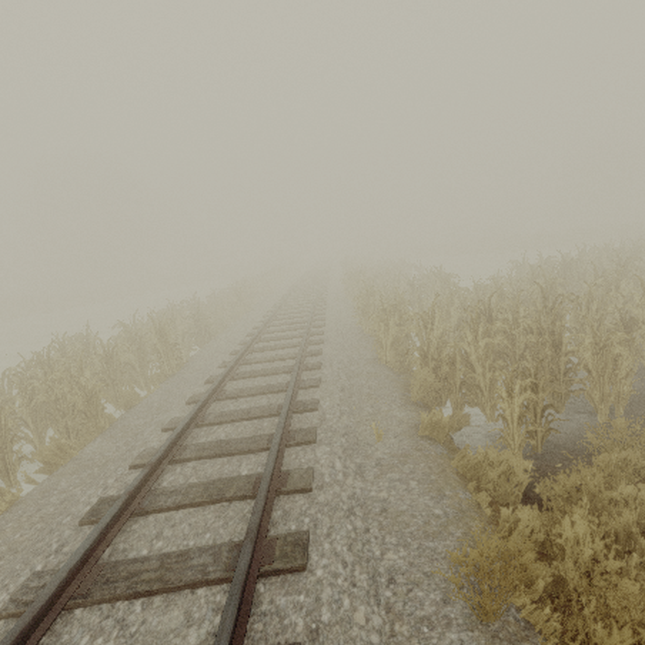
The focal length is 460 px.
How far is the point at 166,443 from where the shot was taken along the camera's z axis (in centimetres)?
650

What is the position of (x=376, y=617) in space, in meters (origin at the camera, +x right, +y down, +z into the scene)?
(0.42, 2.23, 3.43)

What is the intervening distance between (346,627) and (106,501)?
3449 millimetres

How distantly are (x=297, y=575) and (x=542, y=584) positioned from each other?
6.56 ft

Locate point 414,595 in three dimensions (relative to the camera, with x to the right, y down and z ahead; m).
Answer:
(0.74, 2.18, 3.58)

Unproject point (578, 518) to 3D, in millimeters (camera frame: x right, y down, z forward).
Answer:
(2375, 1822, 3994)

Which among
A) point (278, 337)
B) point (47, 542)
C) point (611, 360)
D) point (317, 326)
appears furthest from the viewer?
point (317, 326)

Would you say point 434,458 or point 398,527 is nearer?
point 398,527

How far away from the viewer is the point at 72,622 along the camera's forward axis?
3791 millimetres

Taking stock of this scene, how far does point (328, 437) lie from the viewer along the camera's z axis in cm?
644

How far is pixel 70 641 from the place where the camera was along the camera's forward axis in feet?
11.8

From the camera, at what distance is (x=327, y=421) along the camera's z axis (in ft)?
23.0

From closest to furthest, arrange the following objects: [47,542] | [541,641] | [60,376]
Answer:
[541,641] → [47,542] → [60,376]

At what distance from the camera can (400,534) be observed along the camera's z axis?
4.34 metres

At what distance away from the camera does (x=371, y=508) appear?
4.83 meters

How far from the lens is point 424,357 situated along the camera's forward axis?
27.6 feet

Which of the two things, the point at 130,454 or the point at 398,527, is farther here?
the point at 130,454

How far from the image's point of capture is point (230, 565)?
158 inches

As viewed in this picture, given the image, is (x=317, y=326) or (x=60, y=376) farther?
(x=317, y=326)

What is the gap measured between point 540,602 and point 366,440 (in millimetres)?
3110

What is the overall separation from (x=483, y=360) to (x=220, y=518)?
4.79 m
